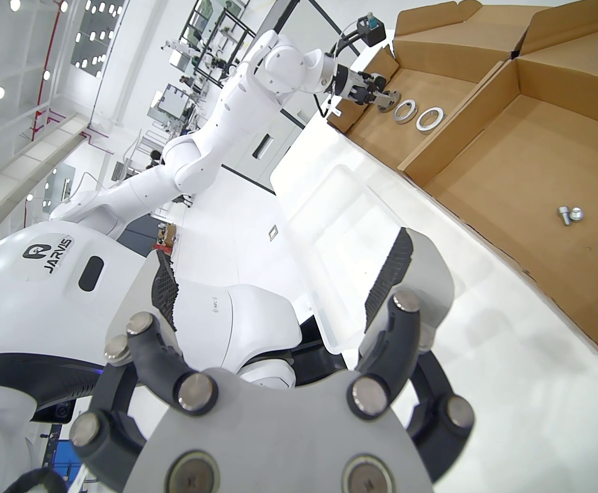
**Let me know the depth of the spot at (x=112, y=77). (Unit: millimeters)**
4516 mm

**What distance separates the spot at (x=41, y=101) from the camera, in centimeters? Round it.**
418 cm

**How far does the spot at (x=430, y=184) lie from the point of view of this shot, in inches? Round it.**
16 in

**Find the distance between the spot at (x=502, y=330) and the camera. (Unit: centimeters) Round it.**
28 cm

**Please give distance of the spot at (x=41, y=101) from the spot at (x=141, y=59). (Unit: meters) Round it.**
2.45 m

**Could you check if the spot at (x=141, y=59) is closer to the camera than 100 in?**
nope

